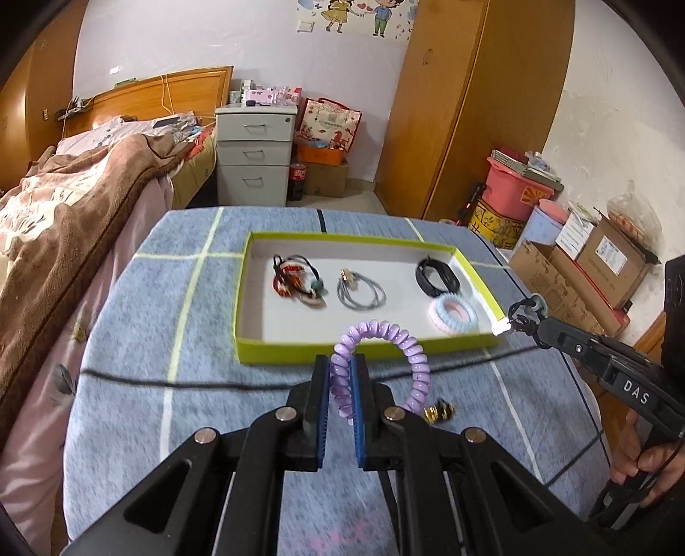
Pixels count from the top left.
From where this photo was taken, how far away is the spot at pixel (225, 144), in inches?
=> 41.1 inches
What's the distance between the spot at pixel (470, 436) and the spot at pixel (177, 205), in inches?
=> 40.9 inches
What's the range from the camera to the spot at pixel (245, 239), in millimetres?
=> 320 millimetres
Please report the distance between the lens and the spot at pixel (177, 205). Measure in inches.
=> 31.4 inches
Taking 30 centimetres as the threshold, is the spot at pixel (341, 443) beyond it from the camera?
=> no
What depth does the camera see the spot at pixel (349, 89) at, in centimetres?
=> 129.4 centimetres
